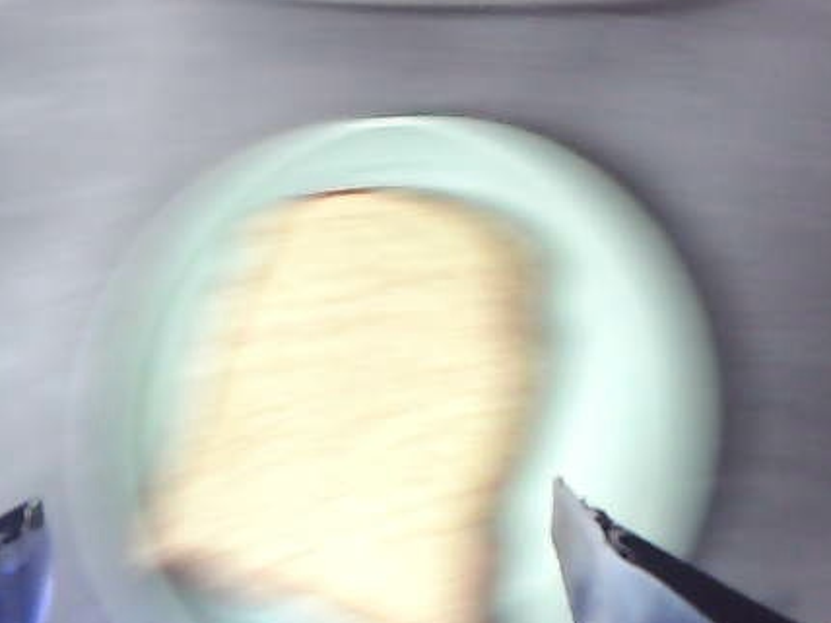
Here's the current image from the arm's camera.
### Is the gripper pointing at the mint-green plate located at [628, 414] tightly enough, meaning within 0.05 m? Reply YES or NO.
NO

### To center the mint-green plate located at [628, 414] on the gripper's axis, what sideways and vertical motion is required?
right 0.094 m and down 0.036 m

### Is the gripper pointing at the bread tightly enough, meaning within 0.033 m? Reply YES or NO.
NO

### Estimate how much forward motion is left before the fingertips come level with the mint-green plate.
about 0.117 m

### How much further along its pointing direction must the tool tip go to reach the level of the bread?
about 0.126 m

